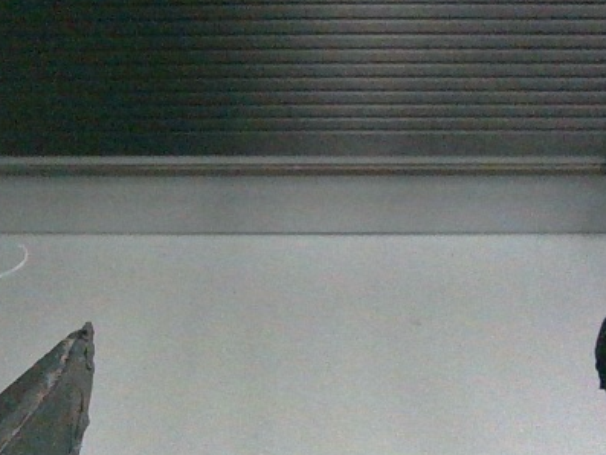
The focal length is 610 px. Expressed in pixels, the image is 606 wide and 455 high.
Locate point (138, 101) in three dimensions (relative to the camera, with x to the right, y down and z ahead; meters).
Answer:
(-0.264, -0.203, 0.968)

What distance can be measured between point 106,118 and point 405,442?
665 mm

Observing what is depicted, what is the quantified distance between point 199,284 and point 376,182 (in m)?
0.360

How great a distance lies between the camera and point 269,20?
2.975ft

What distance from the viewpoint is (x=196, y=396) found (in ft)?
2.749

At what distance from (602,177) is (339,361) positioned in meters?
0.583

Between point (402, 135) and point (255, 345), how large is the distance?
411 mm

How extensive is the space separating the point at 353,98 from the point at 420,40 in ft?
0.440

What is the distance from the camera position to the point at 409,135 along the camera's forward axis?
1.005 meters

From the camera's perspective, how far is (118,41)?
3.012 ft

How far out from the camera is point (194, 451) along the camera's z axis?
76.6 cm

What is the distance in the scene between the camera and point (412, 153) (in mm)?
1021

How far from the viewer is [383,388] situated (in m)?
0.857

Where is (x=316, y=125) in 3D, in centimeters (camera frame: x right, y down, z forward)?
(2.2, -16.6, 99.5)

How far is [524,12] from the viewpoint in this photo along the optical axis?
909 millimetres

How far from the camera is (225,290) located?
1.025 metres

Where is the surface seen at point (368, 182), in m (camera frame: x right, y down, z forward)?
(0.117, -0.081, 1.100)

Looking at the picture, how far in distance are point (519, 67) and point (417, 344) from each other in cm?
45.3
